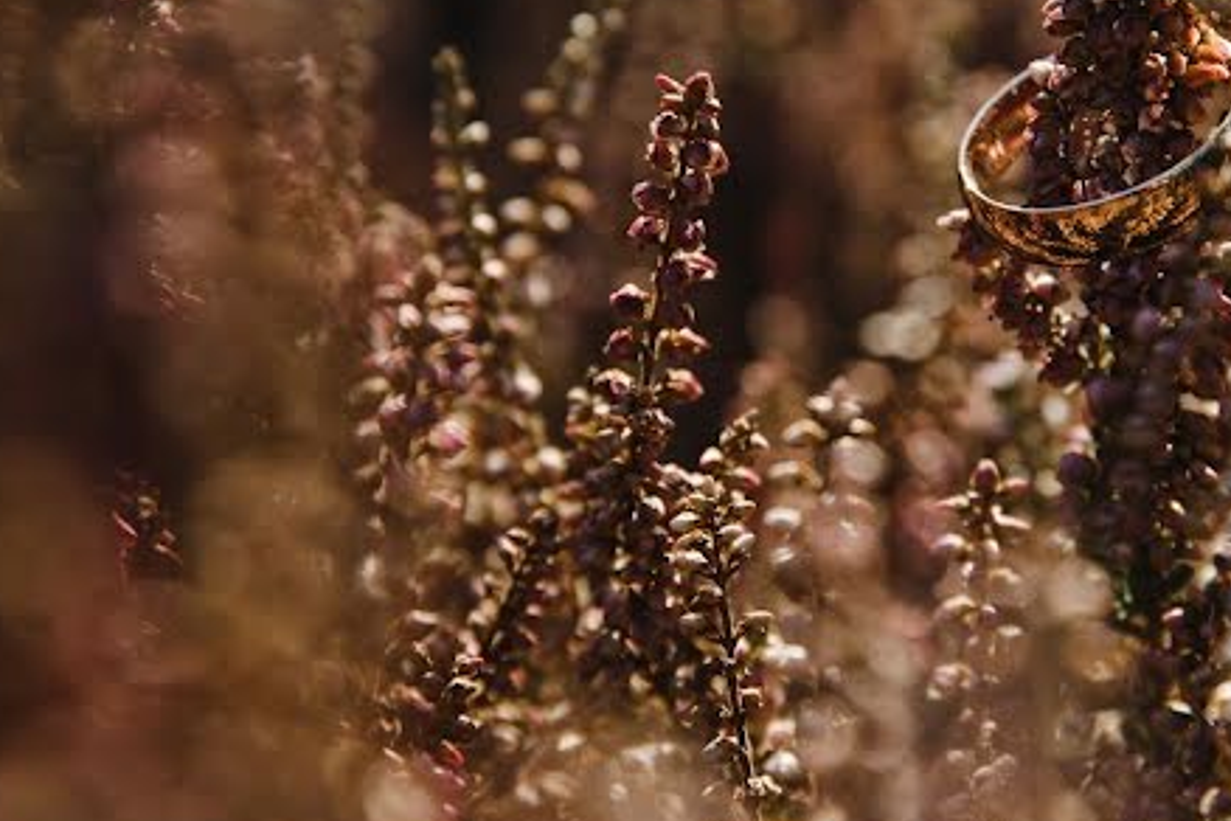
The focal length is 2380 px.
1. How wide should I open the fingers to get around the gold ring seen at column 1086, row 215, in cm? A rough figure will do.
2 centimetres.
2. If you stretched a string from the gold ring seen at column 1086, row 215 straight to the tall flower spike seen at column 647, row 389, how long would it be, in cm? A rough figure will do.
3 centimetres.
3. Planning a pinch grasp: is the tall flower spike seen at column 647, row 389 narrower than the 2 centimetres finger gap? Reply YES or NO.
YES.
